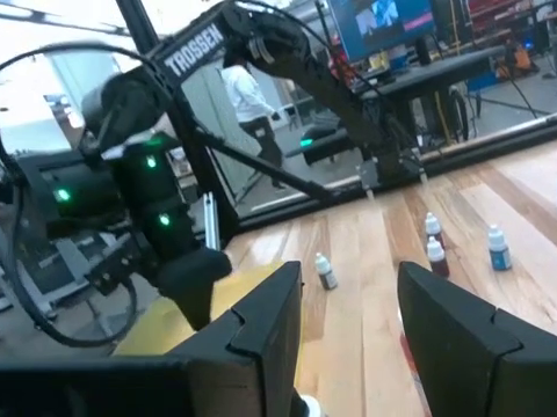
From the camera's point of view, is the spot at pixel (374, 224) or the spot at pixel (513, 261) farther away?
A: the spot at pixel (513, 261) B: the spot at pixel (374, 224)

B

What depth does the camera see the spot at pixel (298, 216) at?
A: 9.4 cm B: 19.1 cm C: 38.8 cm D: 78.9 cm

D

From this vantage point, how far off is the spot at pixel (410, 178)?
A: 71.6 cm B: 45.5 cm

A

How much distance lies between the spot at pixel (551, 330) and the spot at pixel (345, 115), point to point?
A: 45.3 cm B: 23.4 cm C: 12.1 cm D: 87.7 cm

A

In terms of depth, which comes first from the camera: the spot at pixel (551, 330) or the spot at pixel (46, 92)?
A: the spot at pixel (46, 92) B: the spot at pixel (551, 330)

B

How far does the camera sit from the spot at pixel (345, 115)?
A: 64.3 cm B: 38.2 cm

A

